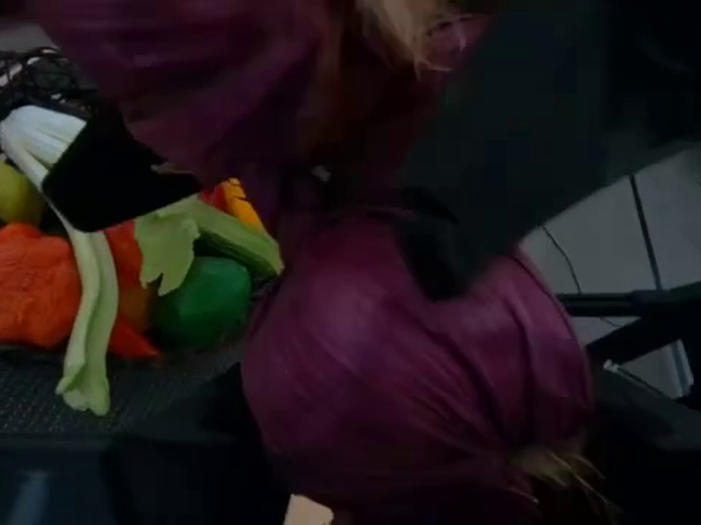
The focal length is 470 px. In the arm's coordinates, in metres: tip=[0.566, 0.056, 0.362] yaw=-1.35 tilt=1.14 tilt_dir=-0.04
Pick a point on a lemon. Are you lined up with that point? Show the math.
Lemon: at (13, 201)
Going straight down, the gripper lands at: (413, 349)
Offset right in the picture: about -0.178 m
Offset up in the picture: about 0.212 m
Picture right, in the arm's axes = (cos(yaw), sin(yaw)) = (cos(-1.35), sin(-1.35)) = (0.219, -0.976)
Picture up, in the arm's axes = (-sin(yaw), cos(yaw)) = (0.976, 0.219)
Move = offset right * picture right + offset up * picture up = -0.178 * (0.219, -0.976) + 0.212 * (0.976, 0.219) = (0.168, 0.220) m
New position = tip + move = (0.566, 0.056) + (0.168, 0.220) = (0.734, 0.276) m
Distance to move = sqrt(0.168^2 + 0.220^2) = 0.277 m
Lined up (within 0.02 m)? 0.277 >= 0.02, so no
